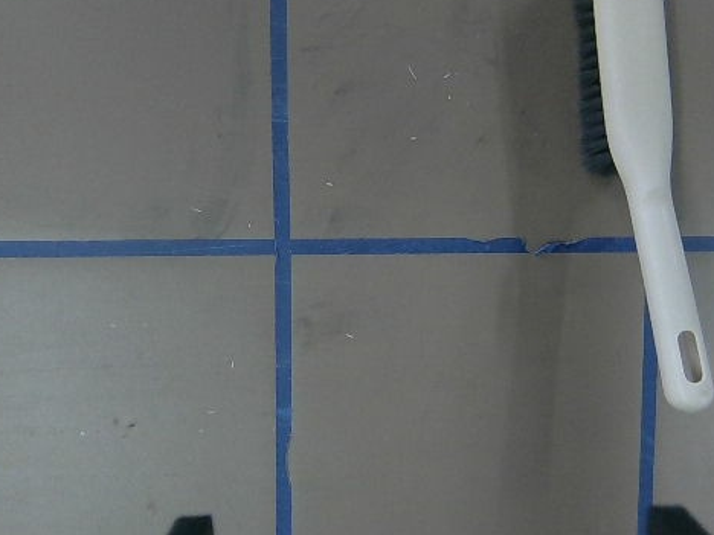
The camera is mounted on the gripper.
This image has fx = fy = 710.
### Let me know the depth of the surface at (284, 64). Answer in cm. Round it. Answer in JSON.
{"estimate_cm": 43}

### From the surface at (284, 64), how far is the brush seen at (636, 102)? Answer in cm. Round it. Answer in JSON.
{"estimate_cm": 20}

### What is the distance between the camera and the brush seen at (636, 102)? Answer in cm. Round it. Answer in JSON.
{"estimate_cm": 39}

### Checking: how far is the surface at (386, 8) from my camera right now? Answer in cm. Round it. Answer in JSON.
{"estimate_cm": 43}

